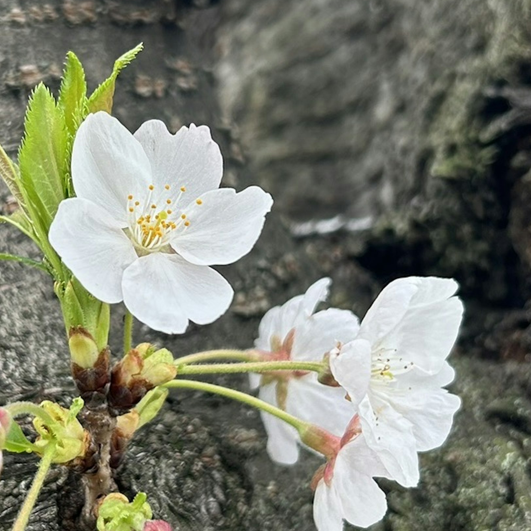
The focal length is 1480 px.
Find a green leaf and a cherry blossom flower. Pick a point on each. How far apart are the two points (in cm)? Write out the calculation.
Green leaf: pixel (42, 161), depth ~ 22.1 cm
Cherry blossom flower: pixel (154, 221), depth ~ 22.8 cm
Gap across the image ~ 1.9 cm
Depth gap = 22.8 - 22.1 = 0.7 cm
Straight-line distance = sqrt(gap across the image**2 + depth gap**2) = sqrt(1.9**2 + 0.7**2) = 2.0 cm
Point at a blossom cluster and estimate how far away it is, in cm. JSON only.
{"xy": [173, 283], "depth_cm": 22.4}
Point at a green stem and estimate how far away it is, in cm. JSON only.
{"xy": [241, 401], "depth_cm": 26.4}
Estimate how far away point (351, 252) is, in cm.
33.7
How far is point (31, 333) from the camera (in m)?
0.256
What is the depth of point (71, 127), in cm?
22.3
